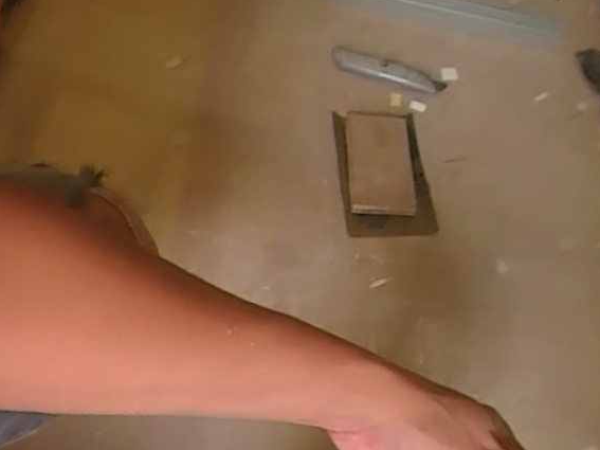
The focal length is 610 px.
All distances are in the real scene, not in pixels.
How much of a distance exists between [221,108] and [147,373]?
549 millimetres

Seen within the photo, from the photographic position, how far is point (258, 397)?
1.047 ft

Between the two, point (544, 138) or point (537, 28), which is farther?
point (537, 28)

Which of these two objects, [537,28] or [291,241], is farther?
[537,28]

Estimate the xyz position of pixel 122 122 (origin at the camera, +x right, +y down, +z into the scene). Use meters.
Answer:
(-0.227, -0.131, 0.775)

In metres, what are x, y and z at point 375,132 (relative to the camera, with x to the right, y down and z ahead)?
(0.094, -0.116, 0.778)

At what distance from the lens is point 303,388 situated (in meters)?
0.326

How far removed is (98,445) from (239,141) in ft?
1.313

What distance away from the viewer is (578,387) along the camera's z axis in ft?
2.210

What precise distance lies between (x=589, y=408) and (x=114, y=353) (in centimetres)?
56.5

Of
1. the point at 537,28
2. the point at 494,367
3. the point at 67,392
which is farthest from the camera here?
the point at 537,28

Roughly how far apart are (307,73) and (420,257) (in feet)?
0.956

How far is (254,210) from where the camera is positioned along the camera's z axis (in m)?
0.754

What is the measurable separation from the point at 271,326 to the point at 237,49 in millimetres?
637

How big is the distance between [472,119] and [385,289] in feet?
0.867

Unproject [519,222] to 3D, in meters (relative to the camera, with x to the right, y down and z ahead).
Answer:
(0.264, -0.002, 0.751)

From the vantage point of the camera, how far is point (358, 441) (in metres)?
0.353

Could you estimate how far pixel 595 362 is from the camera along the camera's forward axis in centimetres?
68.5

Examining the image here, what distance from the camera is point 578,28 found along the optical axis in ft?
2.912

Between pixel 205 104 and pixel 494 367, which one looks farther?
pixel 205 104

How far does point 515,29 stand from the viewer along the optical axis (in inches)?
34.61

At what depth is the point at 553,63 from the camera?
0.859m

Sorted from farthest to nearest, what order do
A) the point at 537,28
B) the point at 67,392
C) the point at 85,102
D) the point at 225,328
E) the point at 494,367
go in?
the point at 537,28, the point at 85,102, the point at 494,367, the point at 225,328, the point at 67,392
